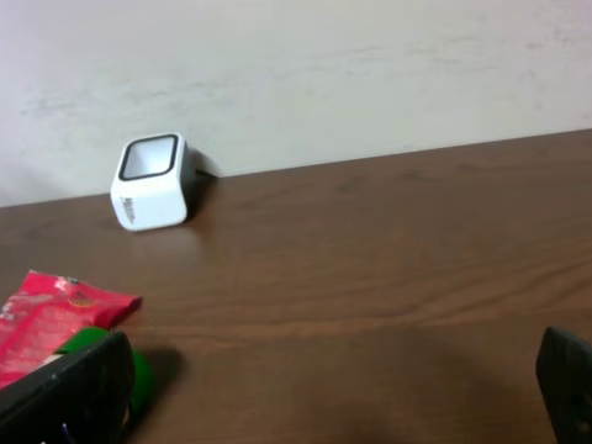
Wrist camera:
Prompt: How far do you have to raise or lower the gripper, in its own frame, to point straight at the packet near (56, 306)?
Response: Down by 14 cm

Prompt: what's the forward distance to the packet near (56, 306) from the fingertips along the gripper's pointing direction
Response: Approx. 21 cm

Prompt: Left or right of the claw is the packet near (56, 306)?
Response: Left

